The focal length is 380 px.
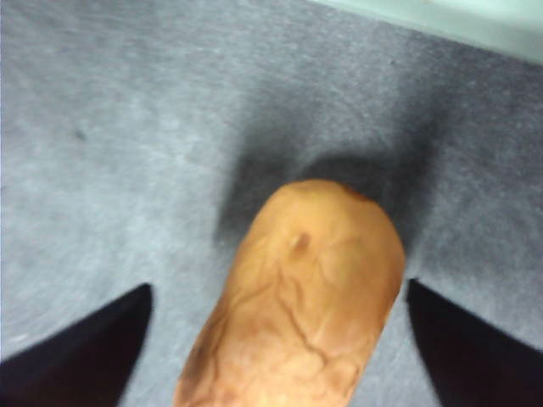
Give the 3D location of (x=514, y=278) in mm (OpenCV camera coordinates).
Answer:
(79, 26, 129)

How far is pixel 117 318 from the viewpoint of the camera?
0.099 m

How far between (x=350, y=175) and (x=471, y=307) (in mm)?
62

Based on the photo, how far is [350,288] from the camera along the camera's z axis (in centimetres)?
9.5

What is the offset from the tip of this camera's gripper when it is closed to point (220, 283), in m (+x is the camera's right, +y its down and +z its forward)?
(-0.024, 0.002, 0.027)

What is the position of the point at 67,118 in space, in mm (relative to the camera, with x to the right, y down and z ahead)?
(-82, -33, 150)

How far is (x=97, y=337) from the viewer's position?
9.1 centimetres

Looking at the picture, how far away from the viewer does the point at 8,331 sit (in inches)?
6.91

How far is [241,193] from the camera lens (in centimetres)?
14.2

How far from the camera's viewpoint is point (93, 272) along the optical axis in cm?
16.1

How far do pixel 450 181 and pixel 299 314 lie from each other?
0.070 m

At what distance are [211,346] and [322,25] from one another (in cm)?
10.5

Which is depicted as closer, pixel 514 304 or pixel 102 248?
pixel 514 304

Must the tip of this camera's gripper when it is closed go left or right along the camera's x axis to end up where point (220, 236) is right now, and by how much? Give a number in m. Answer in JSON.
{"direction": "left", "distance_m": 0.023}

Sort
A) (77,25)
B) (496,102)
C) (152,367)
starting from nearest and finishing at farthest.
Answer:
(496,102)
(77,25)
(152,367)

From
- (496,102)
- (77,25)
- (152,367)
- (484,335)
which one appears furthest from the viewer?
(152,367)

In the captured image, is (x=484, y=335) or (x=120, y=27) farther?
(x=120, y=27)

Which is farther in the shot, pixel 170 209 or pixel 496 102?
pixel 170 209

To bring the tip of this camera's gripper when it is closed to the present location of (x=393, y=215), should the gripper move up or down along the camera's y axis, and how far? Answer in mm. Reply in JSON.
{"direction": "up", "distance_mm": 25}

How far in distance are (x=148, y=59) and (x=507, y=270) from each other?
0.146 m

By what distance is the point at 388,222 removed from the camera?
108 millimetres

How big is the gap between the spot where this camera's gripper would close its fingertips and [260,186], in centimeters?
4.0

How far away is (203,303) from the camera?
15.3 cm

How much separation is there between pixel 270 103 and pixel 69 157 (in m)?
0.084

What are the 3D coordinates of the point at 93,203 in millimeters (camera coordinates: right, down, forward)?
(-74, 0, 155)

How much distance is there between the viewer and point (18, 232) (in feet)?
0.540

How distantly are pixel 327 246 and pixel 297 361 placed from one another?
0.030 m
